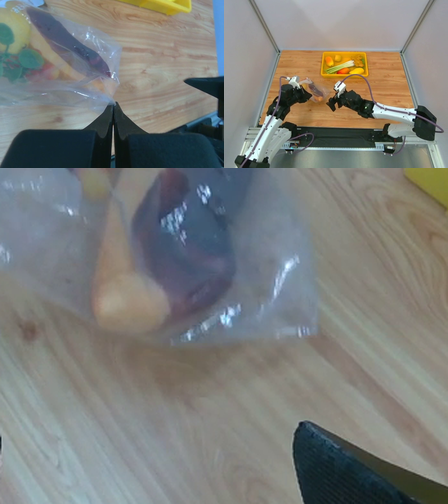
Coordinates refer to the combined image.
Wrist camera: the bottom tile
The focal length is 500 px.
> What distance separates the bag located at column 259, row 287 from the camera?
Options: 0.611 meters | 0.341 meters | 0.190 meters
0.341 meters
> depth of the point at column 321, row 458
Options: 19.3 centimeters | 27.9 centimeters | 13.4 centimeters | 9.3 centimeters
13.4 centimeters
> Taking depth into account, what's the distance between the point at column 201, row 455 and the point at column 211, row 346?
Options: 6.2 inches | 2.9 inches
2.9 inches
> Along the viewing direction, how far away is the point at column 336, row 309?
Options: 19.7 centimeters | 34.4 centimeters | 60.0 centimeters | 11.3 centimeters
34.4 centimeters
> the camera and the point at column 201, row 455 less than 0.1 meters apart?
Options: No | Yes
No
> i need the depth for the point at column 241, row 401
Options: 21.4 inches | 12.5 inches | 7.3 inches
12.5 inches
